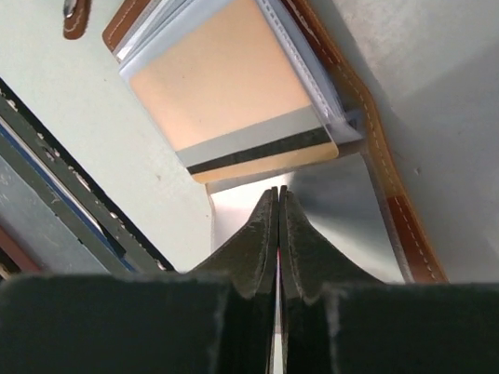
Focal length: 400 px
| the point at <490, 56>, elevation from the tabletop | 0.00 metres |
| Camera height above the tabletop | 0.10 metres |
